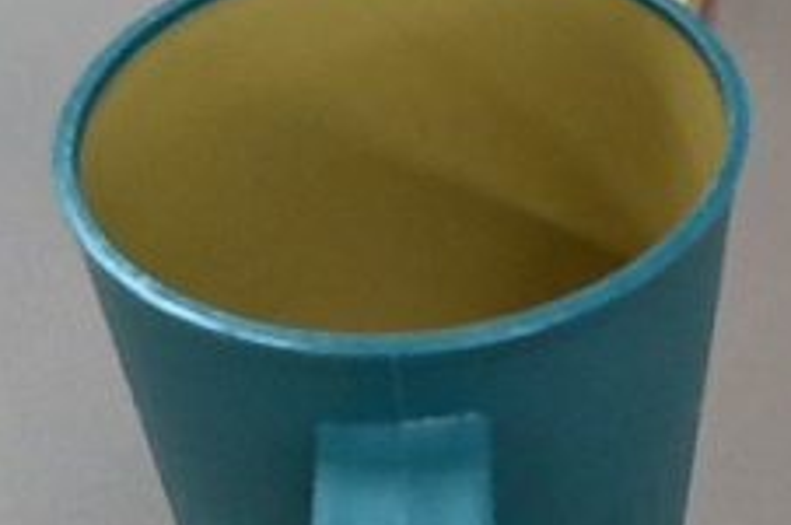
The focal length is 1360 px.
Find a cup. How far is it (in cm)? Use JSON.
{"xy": [393, 187], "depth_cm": 20.6}
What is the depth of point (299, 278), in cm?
20.7
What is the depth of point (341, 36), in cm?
19.1
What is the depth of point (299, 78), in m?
0.19
